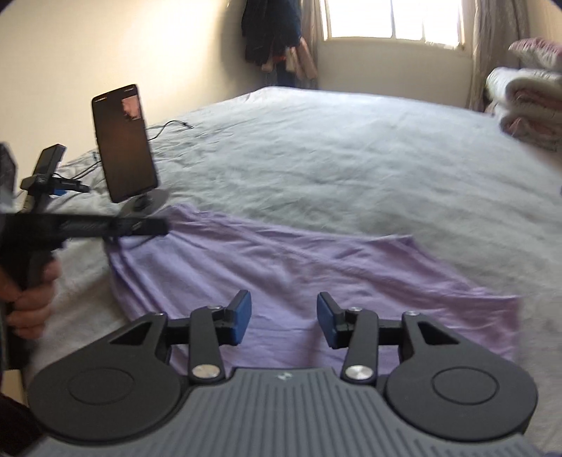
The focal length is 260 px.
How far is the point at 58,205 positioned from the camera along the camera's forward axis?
39.9 cm

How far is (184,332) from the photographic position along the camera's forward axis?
0.09 meters

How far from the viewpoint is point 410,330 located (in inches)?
2.96

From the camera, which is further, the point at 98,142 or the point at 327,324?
the point at 98,142

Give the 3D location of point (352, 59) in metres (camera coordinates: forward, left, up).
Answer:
(2.040, -0.666, 1.663)

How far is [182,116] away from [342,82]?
1809 mm

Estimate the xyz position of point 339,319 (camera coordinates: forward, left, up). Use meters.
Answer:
(0.101, -0.023, -0.035)

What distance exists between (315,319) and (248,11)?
272.4 centimetres

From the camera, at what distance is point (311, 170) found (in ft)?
1.29

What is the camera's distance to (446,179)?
1.145ft

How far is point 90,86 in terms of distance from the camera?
107.1 cm

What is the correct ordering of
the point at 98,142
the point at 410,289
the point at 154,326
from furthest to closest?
the point at 98,142 → the point at 410,289 → the point at 154,326

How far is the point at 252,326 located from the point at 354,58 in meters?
2.64

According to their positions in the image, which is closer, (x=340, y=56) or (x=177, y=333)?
(x=177, y=333)

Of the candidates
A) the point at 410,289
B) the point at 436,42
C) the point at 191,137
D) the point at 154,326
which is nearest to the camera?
the point at 154,326

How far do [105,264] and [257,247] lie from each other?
0.585 ft

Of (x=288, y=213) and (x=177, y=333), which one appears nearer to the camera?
(x=177, y=333)

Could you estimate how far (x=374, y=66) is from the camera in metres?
1.98

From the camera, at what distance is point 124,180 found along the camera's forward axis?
0.30 metres

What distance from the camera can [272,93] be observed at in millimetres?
1401

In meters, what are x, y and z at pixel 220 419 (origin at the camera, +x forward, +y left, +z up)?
(0.042, 0.013, -0.038)

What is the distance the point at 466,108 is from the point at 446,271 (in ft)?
7.87

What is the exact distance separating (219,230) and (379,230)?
0.531ft
